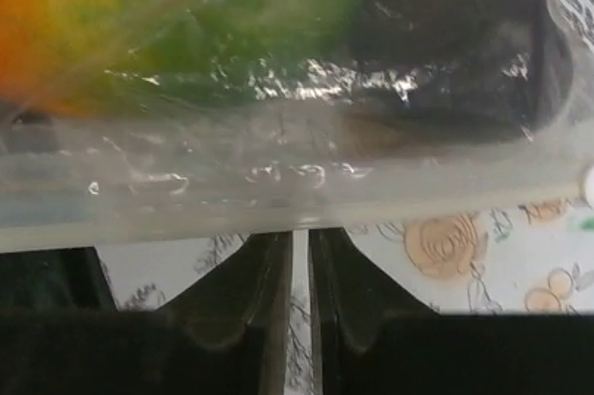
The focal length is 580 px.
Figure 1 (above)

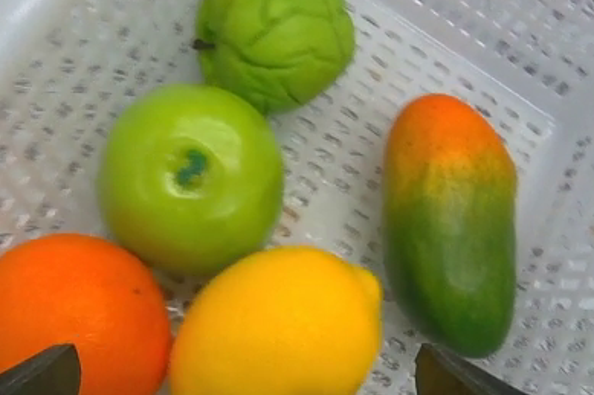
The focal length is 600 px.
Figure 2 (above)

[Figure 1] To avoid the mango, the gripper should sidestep right.
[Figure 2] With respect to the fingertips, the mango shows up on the right side of the frame.
